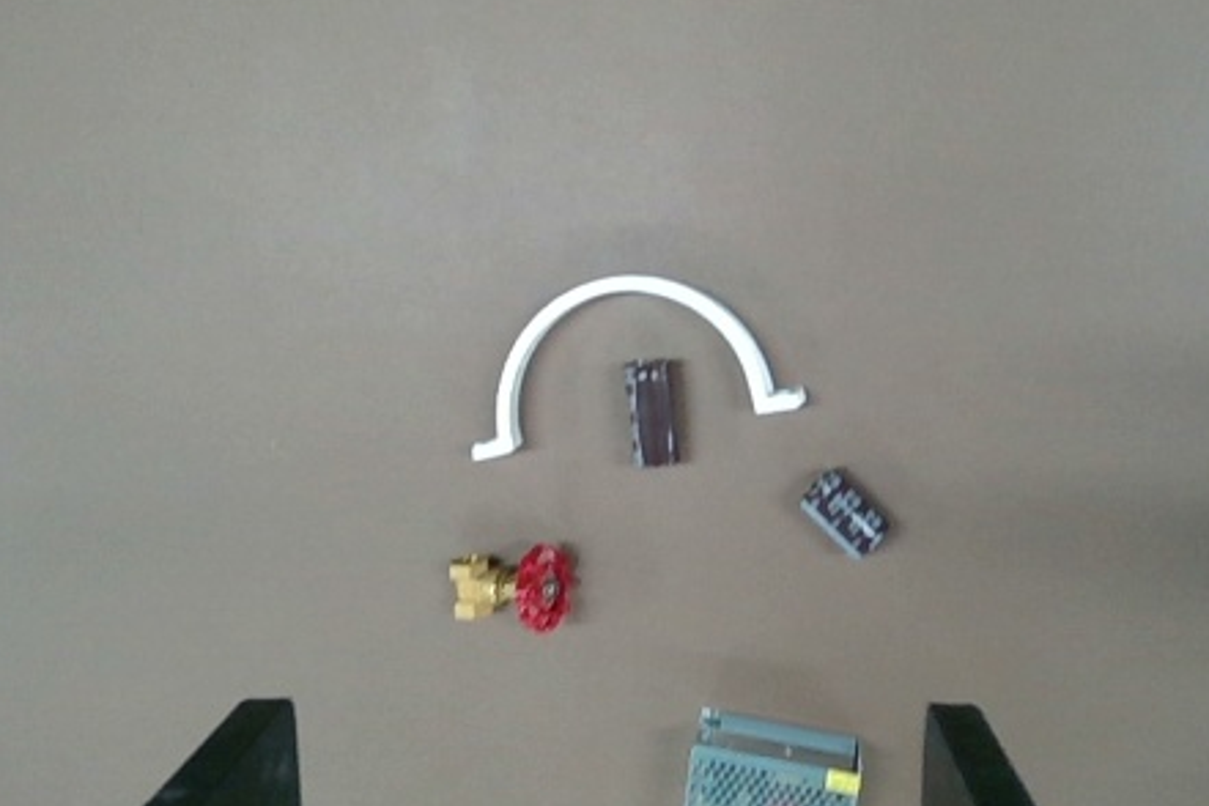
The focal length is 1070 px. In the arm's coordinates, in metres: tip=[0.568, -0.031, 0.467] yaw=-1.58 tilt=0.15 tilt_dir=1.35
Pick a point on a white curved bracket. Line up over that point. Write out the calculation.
White curved bracket: pixel (768, 398)
Going straight down, the gripper lands at: (780, 421)
Error right in the image ≈ -0.005 m
Error up in the image ≈ 0.015 m
Image right, in the arm's axes = (cos(yaw), sin(yaw)) = (cos(-1.58), sin(-1.58)) = (-0.009, -1.000)
Image up, in the arm's axes = (-sin(yaw), cos(yaw)) = (1.000, -0.009)
Move = error right × image right + error up × image up = -0.005 × (-0.009, -1.000) + 0.015 × (1.000, -0.009) = (0.015, 0.005) m
Target = tip + move = (0.568, -0.031) + (0.015, 0.005) = (0.583, -0.026) m
Distance to move = √(0.015² + 0.005²) = 0.016 m
Lined up to begin with (within 0.02 m)? 0.016 < 0.02, so yes
